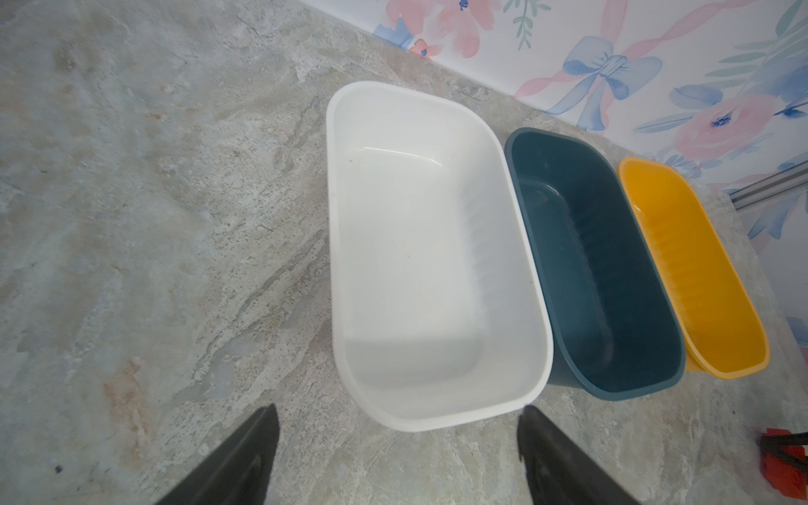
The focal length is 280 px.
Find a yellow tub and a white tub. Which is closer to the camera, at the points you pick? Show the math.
Yellow tub: at (722, 328), depth ≈ 35.4 cm
White tub: at (442, 321), depth ≈ 25.6 cm
Compare the depths: 25.6 < 35.4
Answer: white tub
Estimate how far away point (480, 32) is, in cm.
38.1
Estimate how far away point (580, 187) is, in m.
0.352
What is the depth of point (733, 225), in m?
0.553
